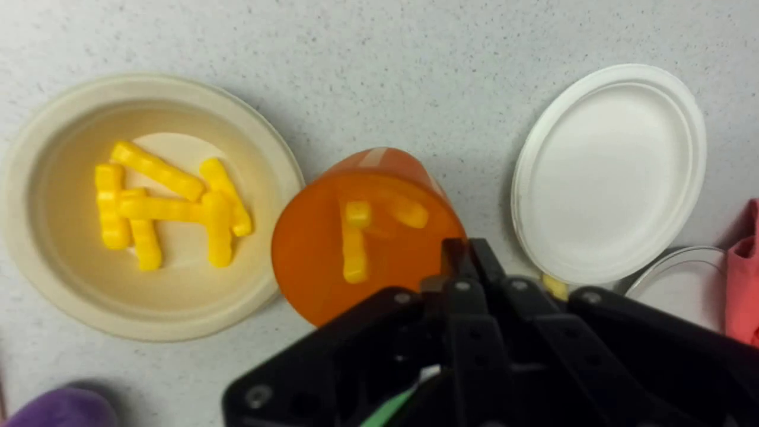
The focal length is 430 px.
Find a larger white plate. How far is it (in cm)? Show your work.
Position in the image: (614, 172)
Edge pixels: (556, 279), (661, 69)
Apparent size = √((661 - 556)² + (279 - 69)²) = 235 px
Physical size ≈ 18.3 cm
Distance from the camera = focal length × physical size / apparent size = 430 × 18.3 / 235 = 33.5 cm
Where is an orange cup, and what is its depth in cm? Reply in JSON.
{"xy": [308, 255], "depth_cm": 17.8}
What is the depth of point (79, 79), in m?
0.247
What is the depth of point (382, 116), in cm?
30.1
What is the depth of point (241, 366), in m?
0.329
